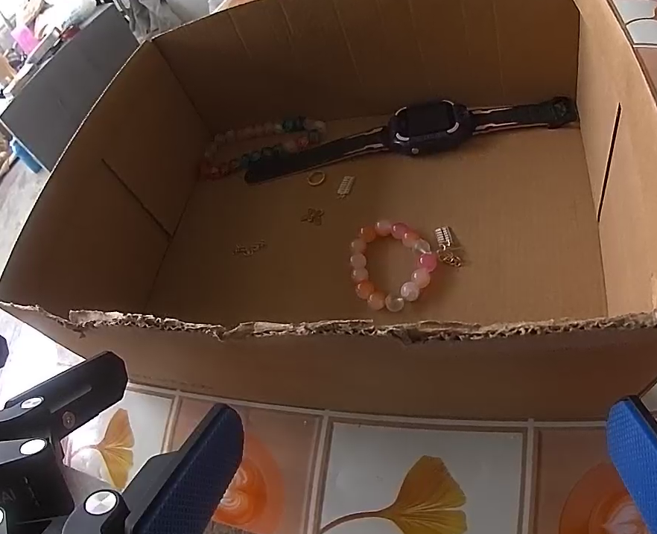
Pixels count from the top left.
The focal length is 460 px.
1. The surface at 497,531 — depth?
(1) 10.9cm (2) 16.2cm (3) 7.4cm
(2)
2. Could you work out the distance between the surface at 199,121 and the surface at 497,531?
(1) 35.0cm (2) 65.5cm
(1)
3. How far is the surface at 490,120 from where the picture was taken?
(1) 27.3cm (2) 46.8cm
(1)
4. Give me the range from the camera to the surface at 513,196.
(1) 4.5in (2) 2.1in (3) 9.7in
(3)
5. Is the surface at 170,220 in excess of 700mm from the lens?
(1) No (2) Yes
(1)
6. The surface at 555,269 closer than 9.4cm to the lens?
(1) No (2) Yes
(1)
